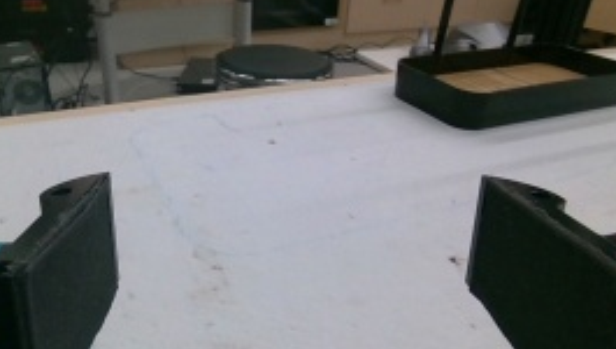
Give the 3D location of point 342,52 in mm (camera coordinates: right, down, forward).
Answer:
(188, -694, 2928)

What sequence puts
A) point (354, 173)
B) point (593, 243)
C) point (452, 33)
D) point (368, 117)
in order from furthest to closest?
1. point (452, 33)
2. point (368, 117)
3. point (354, 173)
4. point (593, 243)

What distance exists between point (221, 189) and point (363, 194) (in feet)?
0.27

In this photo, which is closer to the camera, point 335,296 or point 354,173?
point 335,296

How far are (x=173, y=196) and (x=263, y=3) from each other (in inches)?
99.87

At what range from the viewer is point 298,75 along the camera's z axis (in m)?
1.23

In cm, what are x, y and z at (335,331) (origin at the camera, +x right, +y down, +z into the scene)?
(1.1, 6.3, 20.5)

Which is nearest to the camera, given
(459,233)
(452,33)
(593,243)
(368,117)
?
(593,243)

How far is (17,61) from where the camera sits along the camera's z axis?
4.720 feet

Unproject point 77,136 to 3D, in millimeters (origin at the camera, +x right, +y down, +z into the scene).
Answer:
(-164, -28, 342)

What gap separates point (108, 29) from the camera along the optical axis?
64.82 inches

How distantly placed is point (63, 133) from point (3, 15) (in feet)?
7.68

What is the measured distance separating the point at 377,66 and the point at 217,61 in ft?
5.06

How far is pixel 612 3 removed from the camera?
74.69 inches

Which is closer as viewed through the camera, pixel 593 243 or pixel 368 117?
pixel 593 243

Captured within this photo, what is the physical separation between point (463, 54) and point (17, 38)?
7.869 ft

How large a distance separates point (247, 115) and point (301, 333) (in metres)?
0.23

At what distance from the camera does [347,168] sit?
0.33 m

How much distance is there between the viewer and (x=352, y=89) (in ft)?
1.54

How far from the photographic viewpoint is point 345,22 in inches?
115.25

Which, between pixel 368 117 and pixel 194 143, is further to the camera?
pixel 368 117

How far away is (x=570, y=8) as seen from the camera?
1.39 meters

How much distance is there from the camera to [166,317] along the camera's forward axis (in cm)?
20.1
